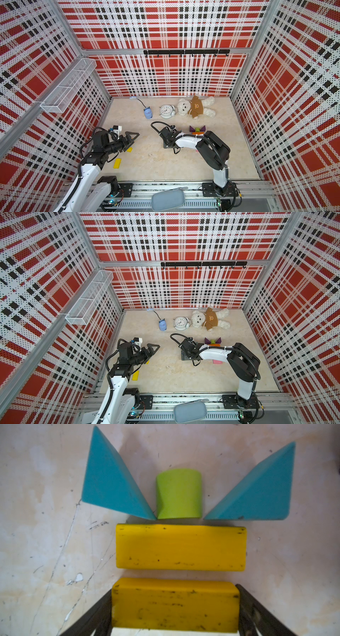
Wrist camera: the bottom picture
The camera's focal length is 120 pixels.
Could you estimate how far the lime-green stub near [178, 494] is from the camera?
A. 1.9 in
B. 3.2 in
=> B
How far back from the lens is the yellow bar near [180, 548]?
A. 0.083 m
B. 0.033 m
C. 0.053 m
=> A
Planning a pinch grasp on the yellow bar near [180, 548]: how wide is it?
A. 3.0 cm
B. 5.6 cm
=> A
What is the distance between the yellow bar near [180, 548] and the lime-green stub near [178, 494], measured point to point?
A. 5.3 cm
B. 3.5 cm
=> B
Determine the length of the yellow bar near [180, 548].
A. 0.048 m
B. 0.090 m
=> B
